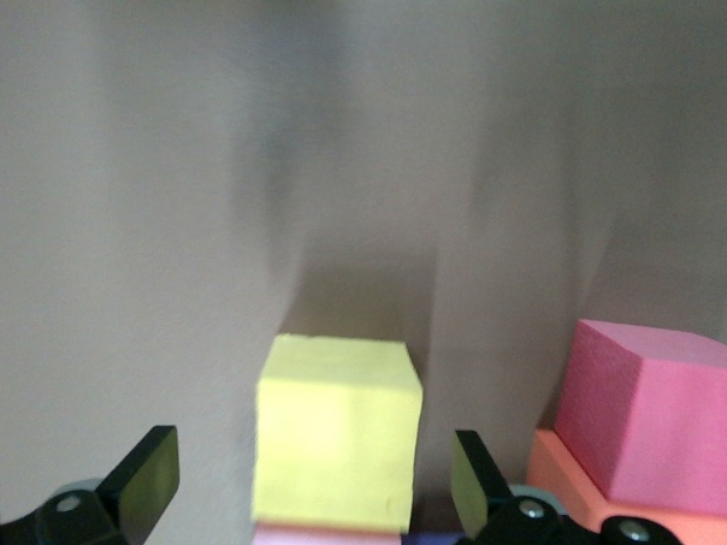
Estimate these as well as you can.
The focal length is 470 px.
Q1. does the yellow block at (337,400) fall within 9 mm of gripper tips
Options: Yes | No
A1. No

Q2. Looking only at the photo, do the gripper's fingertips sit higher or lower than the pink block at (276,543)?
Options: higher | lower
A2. higher

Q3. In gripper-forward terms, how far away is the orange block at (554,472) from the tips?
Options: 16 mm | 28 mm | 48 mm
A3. 48 mm

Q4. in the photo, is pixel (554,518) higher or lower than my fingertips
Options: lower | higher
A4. lower

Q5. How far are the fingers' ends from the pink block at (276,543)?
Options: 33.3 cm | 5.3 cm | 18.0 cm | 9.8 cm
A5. 5.3 cm

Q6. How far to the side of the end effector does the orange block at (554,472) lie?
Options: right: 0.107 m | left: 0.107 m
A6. right: 0.107 m

